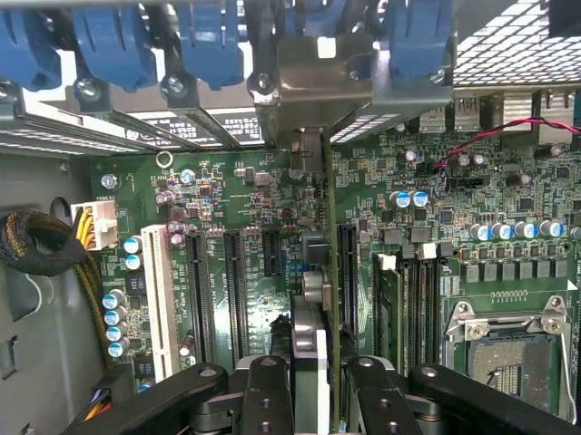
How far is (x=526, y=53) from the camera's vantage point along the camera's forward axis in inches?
4.55

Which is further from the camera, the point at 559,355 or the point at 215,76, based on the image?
the point at 559,355

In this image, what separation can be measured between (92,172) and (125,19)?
0.469 ft

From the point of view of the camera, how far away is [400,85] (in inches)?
3.27

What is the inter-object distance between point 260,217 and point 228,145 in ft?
0.137

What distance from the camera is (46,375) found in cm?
15.9

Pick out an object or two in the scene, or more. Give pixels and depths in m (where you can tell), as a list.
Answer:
- empty CPU socket (513, 348): 0.208 m
- motherboard (273, 208): 0.195 m
- gpu (329, 273)

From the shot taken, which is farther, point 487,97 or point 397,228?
point 397,228

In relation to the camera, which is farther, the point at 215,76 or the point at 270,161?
the point at 270,161

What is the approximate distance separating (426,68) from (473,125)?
122 mm

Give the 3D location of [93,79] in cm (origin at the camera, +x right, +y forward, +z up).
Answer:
(-4.4, 8.0, 3.2)

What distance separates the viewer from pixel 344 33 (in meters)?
0.078

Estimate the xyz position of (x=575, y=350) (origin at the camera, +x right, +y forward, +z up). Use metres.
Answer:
(0.170, 0.211, -0.077)

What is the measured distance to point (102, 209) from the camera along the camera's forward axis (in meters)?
0.176

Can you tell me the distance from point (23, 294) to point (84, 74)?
0.367 ft

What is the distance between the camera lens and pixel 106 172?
188 millimetres

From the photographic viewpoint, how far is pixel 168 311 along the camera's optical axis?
19.0 centimetres

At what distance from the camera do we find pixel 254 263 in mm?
198
